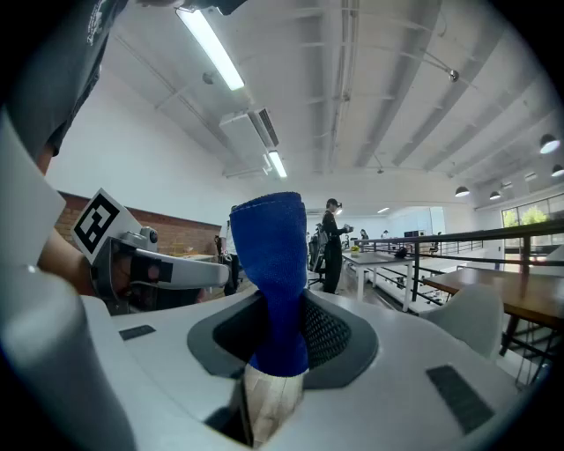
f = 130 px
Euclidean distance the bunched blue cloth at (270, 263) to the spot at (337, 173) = 17.2 feet
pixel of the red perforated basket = red perforated basket not visible
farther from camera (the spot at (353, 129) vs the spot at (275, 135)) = the spot at (353, 129)
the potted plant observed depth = potted plant not visible
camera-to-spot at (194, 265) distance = 0.4 feet
